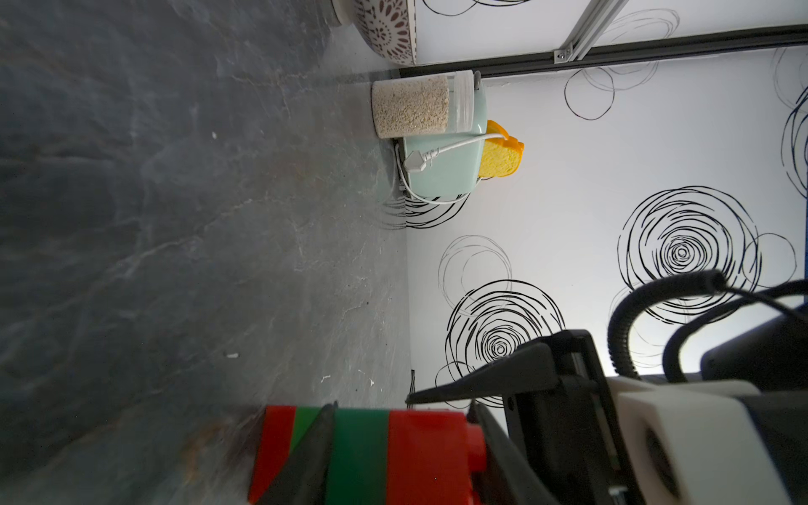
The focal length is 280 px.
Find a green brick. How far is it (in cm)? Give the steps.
Location: (357, 469)
Endpoints: (331, 456), (386, 458)
Apparent span = sqrt((386 - 331)^2 + (458 - 456)^2) = 55 px
Actual span ≈ 1.6 cm
Distance = focal length * actual span / apparent span = 280 * 1.6 / 55 = 8.1 cm
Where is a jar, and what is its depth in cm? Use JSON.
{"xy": [427, 104], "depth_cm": 33.7}
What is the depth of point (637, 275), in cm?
69.1
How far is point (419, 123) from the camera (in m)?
0.35
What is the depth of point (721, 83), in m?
0.65
